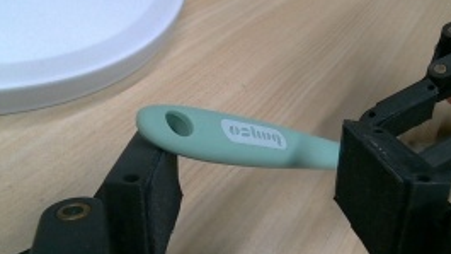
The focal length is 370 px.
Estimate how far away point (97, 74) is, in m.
0.14
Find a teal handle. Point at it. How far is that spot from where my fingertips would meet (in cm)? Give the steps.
Where the fingertips would meet: pixel (267, 156), depth ~ 11.2 cm
Teal handle: pixel (211, 137), depth ~ 9.1 cm
Ahead = object depth - fingertip depth = 9.1 - 11.2 = -2.1 cm
Right of the fingertips ~ -1.5 cm
Down from the fingertips ~ -0.5 cm
Straight-line distance = sqrt(ahead**2 + right**2 + down**2) = sqrt((-2.1)**2 + (-1.5)**2 + (-0.5)**2) = 2.6 cm
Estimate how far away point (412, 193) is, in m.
0.07
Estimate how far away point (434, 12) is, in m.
0.35
